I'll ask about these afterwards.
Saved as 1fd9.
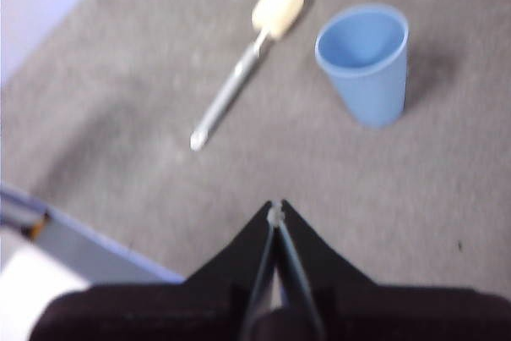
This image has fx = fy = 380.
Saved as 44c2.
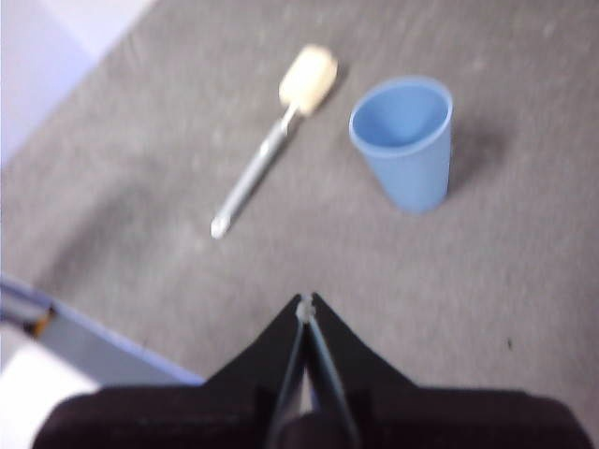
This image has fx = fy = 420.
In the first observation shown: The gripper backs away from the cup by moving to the left.
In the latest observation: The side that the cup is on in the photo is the right.
